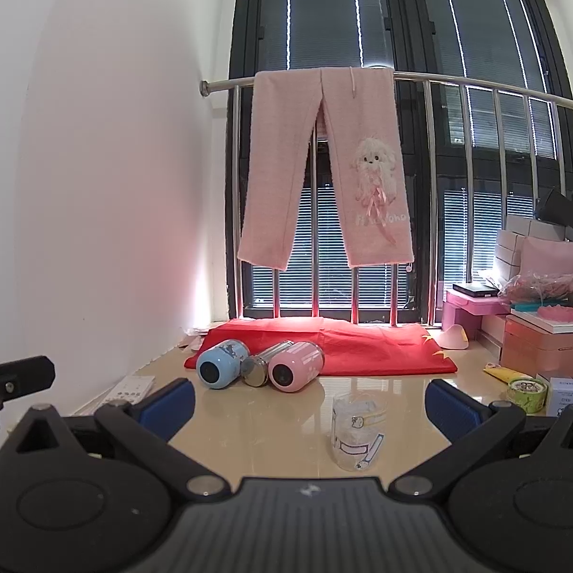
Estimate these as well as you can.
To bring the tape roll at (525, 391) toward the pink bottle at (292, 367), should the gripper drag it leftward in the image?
yes
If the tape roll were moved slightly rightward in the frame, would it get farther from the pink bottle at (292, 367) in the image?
yes
